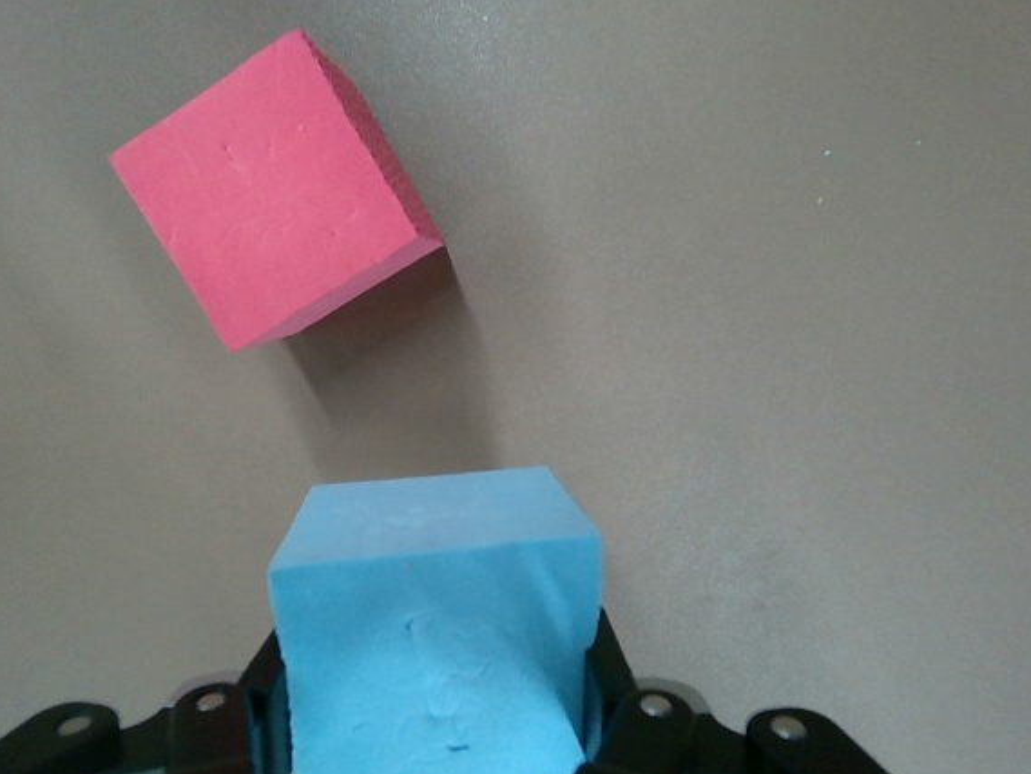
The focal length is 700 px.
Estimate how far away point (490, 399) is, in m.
0.250
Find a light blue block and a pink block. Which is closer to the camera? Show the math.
Light blue block: at (435, 599), depth ≈ 12.5 cm
Pink block: at (270, 185), depth ≈ 18.3 cm
Depths: 12.5 < 18.3
Closer to the camera: light blue block
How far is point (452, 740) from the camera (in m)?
0.129
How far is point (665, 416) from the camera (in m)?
0.248
